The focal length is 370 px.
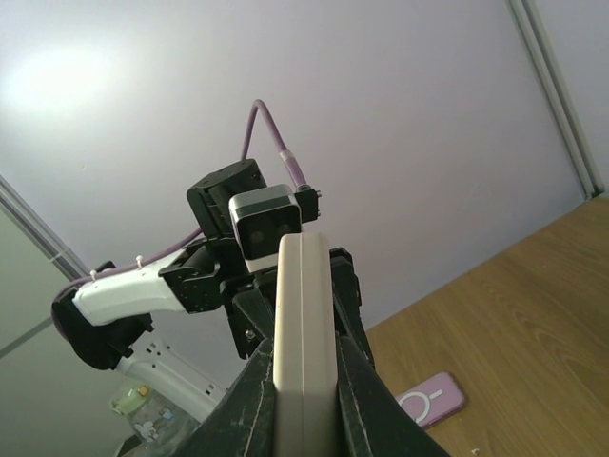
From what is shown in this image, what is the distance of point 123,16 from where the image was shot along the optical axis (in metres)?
0.650

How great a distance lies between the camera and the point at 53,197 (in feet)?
2.441

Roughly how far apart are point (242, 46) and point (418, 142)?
384mm

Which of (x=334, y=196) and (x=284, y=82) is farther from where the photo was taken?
(x=334, y=196)

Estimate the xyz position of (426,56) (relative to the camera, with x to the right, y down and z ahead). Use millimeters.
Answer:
(227, -326, 696)

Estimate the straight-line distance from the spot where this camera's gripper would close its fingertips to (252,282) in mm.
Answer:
184

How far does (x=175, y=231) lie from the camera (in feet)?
2.549

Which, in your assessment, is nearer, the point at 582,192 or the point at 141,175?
the point at 141,175

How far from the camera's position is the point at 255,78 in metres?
0.694

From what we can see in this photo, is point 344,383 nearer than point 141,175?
Yes

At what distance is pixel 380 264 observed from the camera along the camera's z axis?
82.2 cm

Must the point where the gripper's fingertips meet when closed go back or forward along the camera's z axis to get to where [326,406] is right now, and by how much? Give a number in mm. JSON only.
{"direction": "back", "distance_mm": 36}

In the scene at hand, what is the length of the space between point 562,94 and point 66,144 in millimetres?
963

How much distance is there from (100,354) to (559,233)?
0.810 metres

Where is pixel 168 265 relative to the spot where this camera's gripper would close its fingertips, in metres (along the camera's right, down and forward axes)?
(-0.152, 0.006, 0.315)

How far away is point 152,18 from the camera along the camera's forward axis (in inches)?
25.71

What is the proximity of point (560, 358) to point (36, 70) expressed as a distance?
976mm

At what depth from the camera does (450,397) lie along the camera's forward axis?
0.544 m

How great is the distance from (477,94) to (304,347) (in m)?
0.783

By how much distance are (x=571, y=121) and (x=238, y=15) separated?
670mm

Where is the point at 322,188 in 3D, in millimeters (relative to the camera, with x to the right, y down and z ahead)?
(33, -84, 765)

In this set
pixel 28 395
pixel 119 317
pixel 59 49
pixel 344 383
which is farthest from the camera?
pixel 28 395

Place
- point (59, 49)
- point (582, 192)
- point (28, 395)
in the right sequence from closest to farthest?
point (59, 49) → point (582, 192) → point (28, 395)

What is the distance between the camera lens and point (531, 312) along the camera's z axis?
1.962 ft

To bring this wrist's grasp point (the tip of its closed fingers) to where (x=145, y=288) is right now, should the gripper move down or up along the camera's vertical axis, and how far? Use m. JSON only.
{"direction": "down", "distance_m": 0.034}

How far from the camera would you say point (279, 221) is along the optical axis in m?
0.238

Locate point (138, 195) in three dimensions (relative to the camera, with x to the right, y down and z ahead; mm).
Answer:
(-339, -69, 750)
